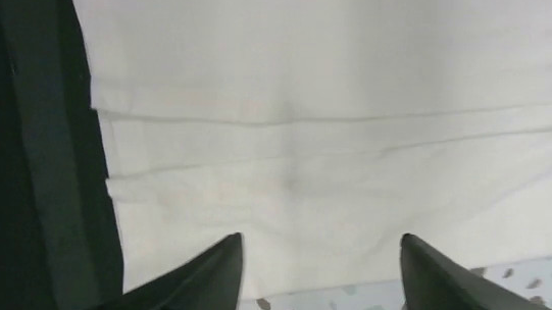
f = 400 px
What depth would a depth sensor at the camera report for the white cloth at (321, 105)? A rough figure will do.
approximately 0.30 m
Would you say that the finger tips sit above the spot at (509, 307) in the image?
yes
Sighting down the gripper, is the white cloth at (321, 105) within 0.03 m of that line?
no
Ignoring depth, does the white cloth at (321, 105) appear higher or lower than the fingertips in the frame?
higher
